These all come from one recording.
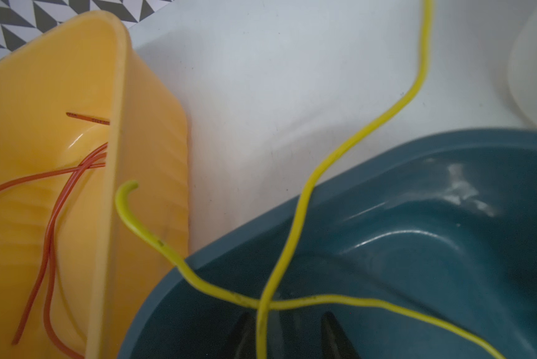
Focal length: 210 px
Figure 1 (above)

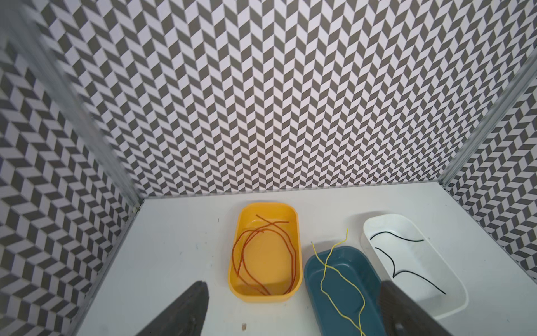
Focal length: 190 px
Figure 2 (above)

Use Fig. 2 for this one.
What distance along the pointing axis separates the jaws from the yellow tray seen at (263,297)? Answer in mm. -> 200
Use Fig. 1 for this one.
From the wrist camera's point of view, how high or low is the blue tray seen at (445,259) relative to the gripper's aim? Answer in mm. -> up: 14
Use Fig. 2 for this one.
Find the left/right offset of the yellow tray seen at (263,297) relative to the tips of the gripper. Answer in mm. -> left: 52
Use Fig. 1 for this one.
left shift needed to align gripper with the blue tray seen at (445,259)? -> No.
